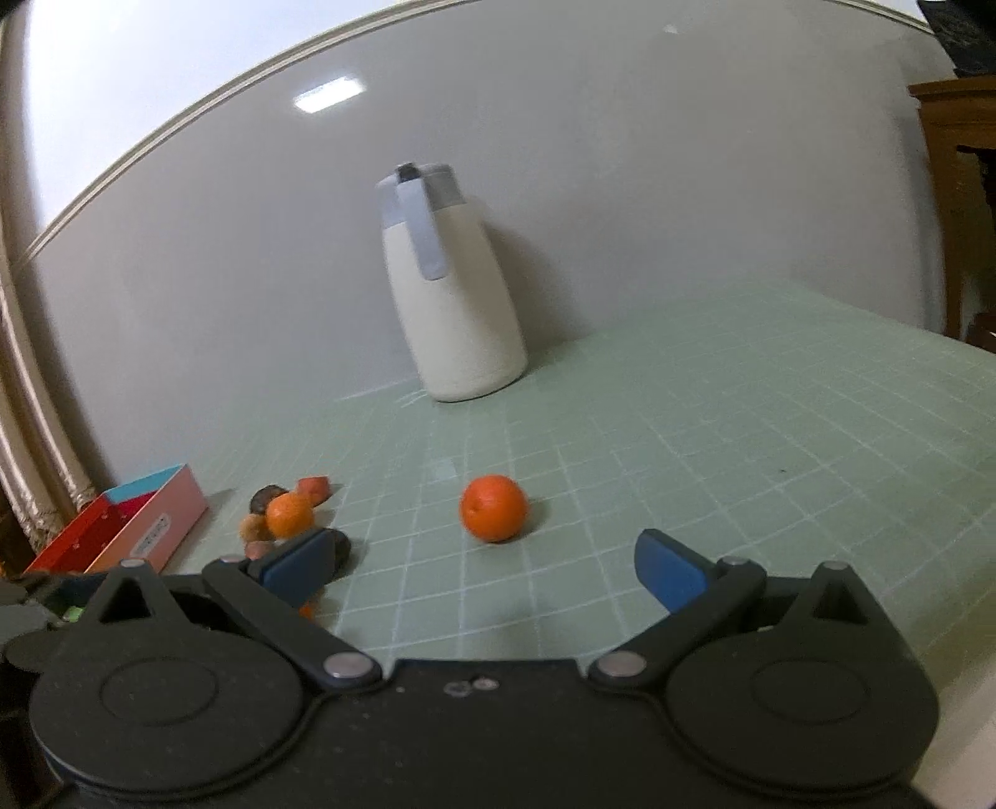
<question>Give me the range from the camera to the orange seen at (x=492, y=504). [mm] Roughly is fine.</question>
<answer>252 mm</answer>
<question>Give me the range from the camera to the colourful box seen at (x=143, y=518). [mm] Roughly is fine.</question>
<answer>342 mm</answer>
<question>Give me the range from the camera to the grey lid seen at (x=437, y=175). [mm] Roughly is fine.</question>
<answer>440 mm</answer>
<question>What's the grasp width for the orange seen at (x=492, y=504), in mm? Roughly is fine.</question>
<answer>39 mm</answer>
